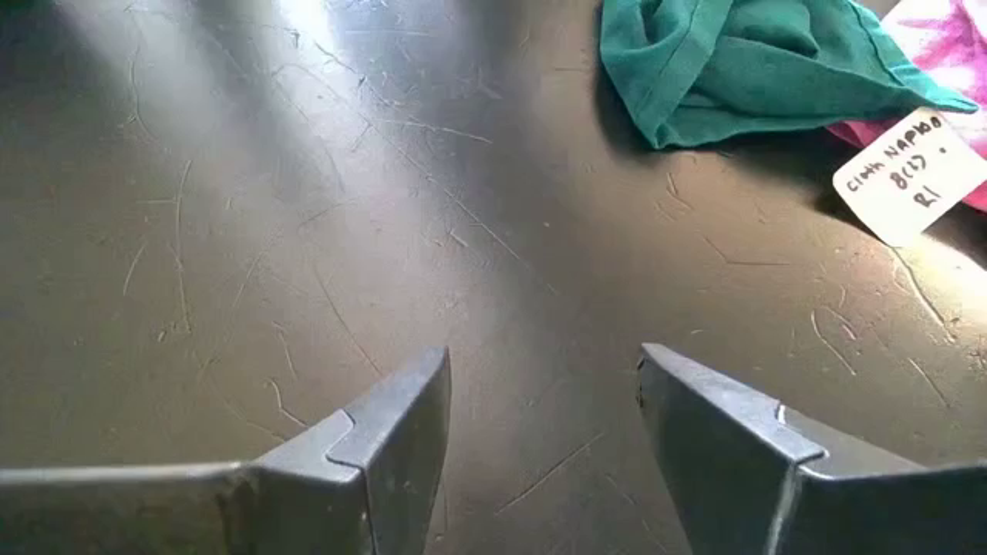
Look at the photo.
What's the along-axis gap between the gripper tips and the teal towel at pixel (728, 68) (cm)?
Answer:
10.9
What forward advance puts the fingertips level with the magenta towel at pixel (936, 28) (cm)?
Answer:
15.0
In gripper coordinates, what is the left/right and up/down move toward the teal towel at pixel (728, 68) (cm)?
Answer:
right 7.5 / up 6.4
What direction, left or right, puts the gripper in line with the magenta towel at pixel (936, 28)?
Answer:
right
